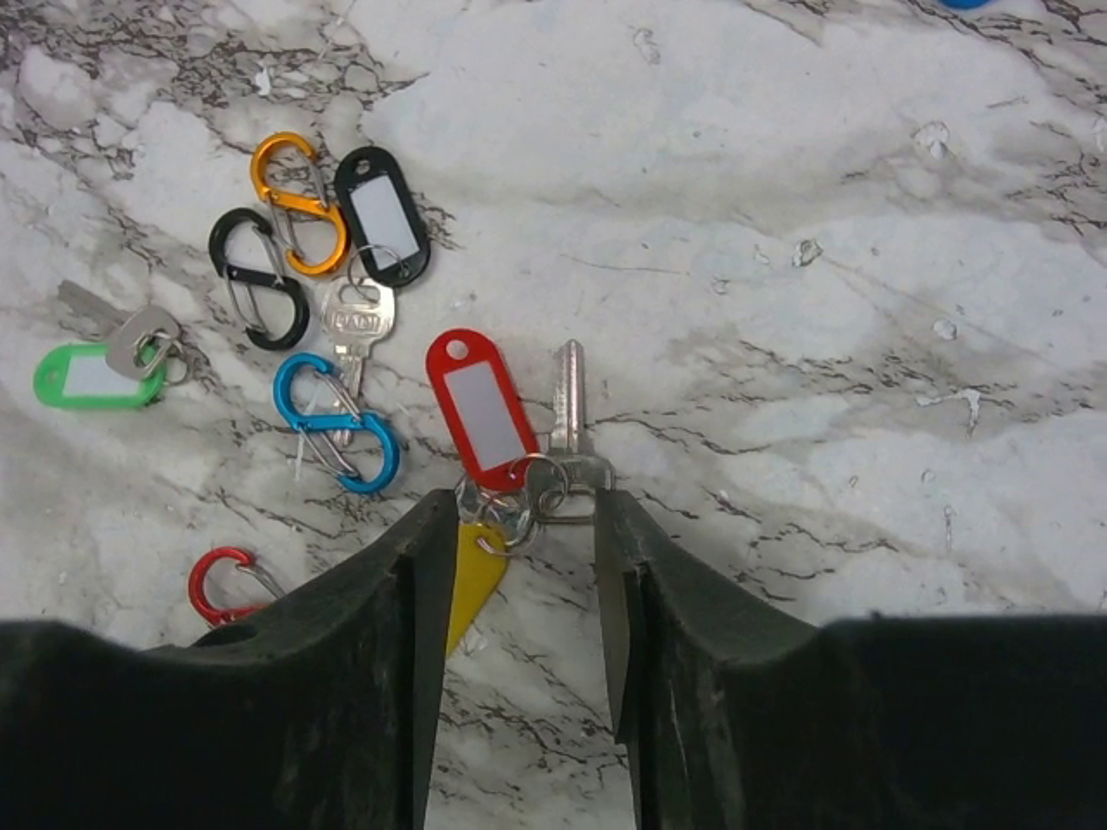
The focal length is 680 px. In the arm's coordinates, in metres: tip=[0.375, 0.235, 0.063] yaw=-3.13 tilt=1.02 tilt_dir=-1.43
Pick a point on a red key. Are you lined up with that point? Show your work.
Red key: at (467, 370)
Going straight down, the gripper lands at: (563, 502)
Offset right in the picture ≈ -0.026 m
Offset up in the picture ≈ 0.038 m
Picture right, in the arm's axes = (cos(yaw), sin(yaw)) = (cos(-3.13), sin(-3.13)) = (-1.000, -0.012)
Picture up, in the arm's axes = (-sin(yaw), cos(yaw)) = (0.012, -1.000)
Move = offset right · picture right + offset up · picture up = -0.026 · (-1.000, -0.012) + 0.038 · (0.012, -1.000) = (0.026, -0.038) m
Target = tip + move = (0.375, 0.235) + (0.026, -0.038) = (0.401, 0.197) m
Distance to move = √(0.026² + (-0.038)²) = 0.046 m
Lined up (within 0.02 m)? 0.046 ≥ 0.02, so no
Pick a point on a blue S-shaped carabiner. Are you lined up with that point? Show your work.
Blue S-shaped carabiner: at (364, 422)
Going straight down, the gripper lands at: (563, 502)
Offset right in the picture ≈ -0.058 m
Offset up in the picture ≈ 0.024 m
Picture right, in the arm's axes = (cos(yaw), sin(yaw)) = (cos(-3.13), sin(-3.13)) = (-1.000, -0.012)
Picture up, in the arm's axes = (-sin(yaw), cos(yaw)) = (0.012, -1.000)
Move = offset right · picture right + offset up · picture up = -0.058 · (-1.000, -0.012) + 0.024 · (0.012, -1.000) = (0.058, -0.023) m
Target = tip + move = (0.375, 0.235) + (0.058, -0.023) = (0.433, 0.212) m
Distance to move = √(0.058² + (-0.023)²) = 0.062 m
Lined up (within 0.02 m)? 0.062 ≥ 0.02, so no
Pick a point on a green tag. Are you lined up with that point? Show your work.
Green tag: at (75, 379)
Going straight down, the gripper lands at: (563, 502)
Offset right in the picture ≈ -0.166 m
Offset up in the picture ≈ 0.043 m
Picture right, in the arm's axes = (cos(yaw), sin(yaw)) = (cos(-3.13), sin(-3.13)) = (-1.000, -0.012)
Picture up, in the arm's axes = (-sin(yaw), cos(yaw)) = (0.012, -1.000)
Move = offset right · picture right + offset up · picture up = -0.166 · (-1.000, -0.012) + 0.043 · (0.012, -1.000) = (0.167, -0.041) m
Target = tip + move = (0.375, 0.235) + (0.167, -0.041) = (0.542, 0.194) m
Distance to move = √(0.167² + (-0.041)²) = 0.172 m
Lined up (within 0.02 m)? 0.172 ≥ 0.02, so no
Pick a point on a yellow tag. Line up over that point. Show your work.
Yellow tag: at (481, 569)
Going straight down, the gripper lands at: (563, 502)
Offset right in the picture ≈ -0.023 m
Offset up in the picture ≈ -0.019 m
Picture right, in the arm's axes = (cos(yaw), sin(yaw)) = (cos(-3.13), sin(-3.13)) = (-1.000, -0.012)
Picture up, in the arm's axes = (-sin(yaw), cos(yaw)) = (0.012, -1.000)
Move = offset right · picture right + offset up · picture up = -0.023 · (-1.000, -0.012) + (-0.019) · (0.012, -1.000) = (0.023, 0.019) m
Target = tip + move = (0.375, 0.235) + (0.023, 0.019) = (0.398, 0.254) m
Distance to move = √(0.023² + 0.019²) = 0.030 m
Lined up before the move (within 0.02 m)? 0.030 ≥ 0.02, so no
